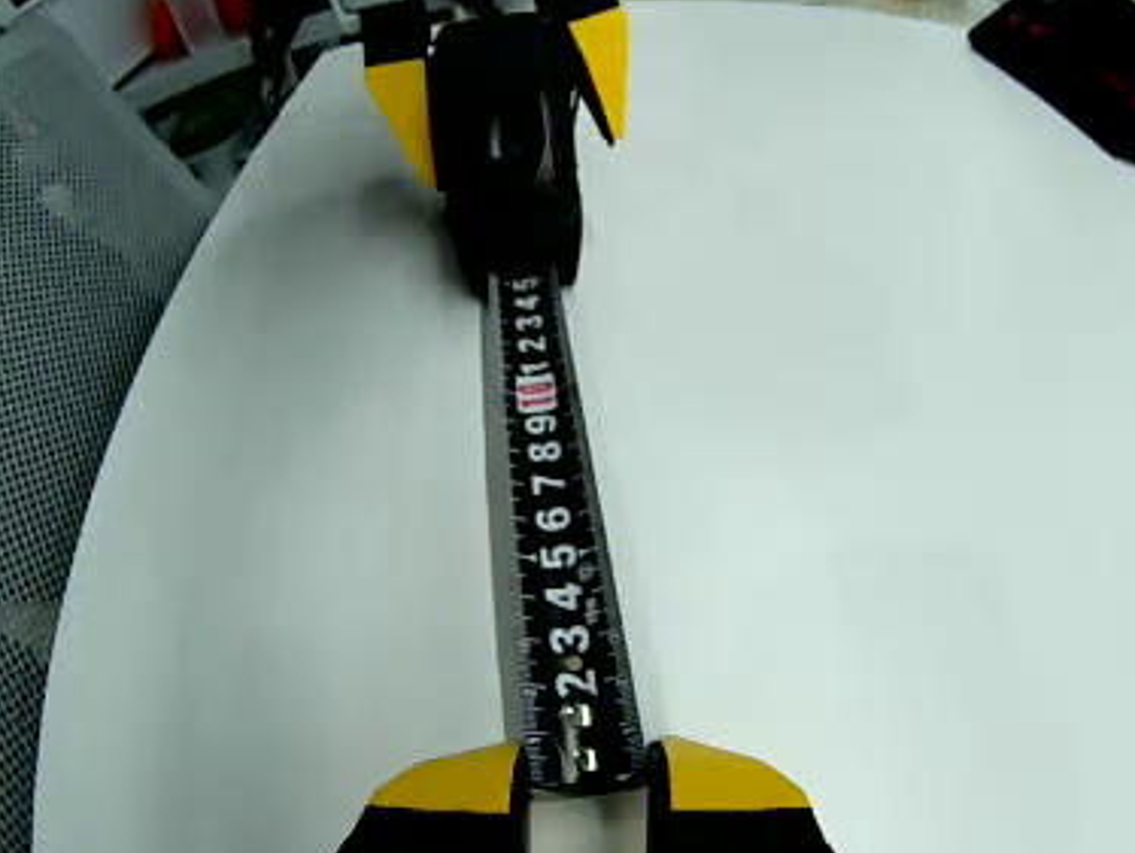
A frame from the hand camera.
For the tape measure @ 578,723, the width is 0.025 meters.
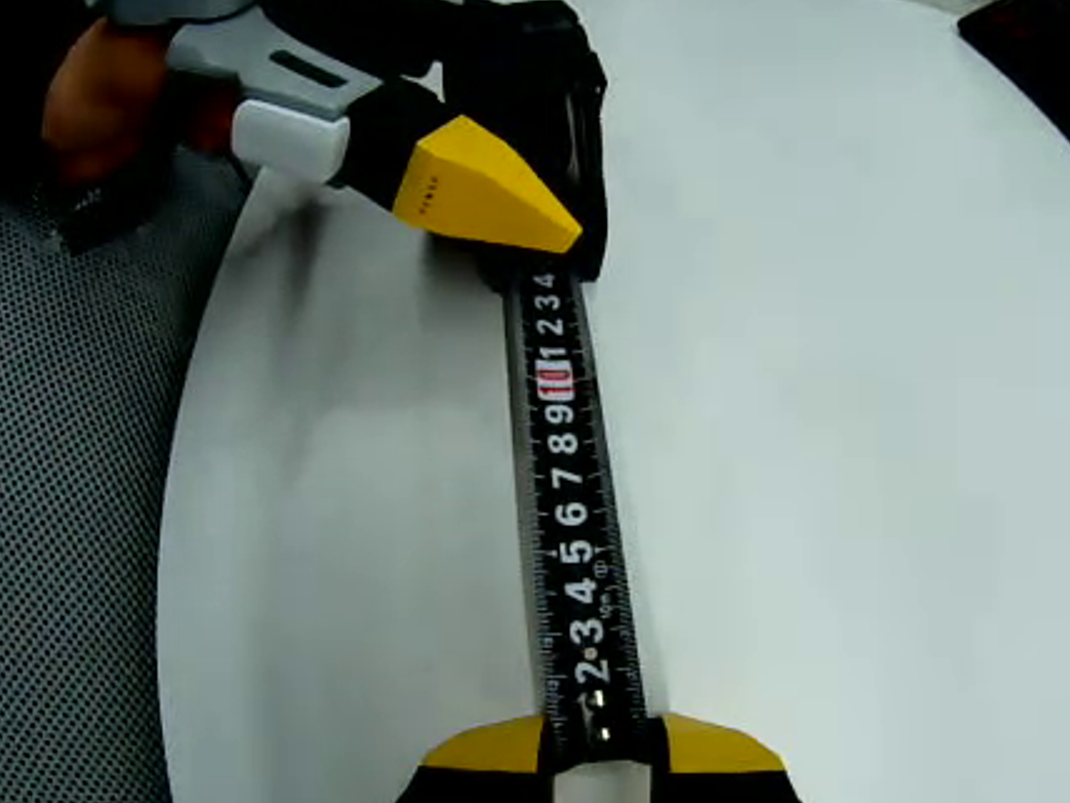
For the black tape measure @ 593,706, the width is 0.022 meters.
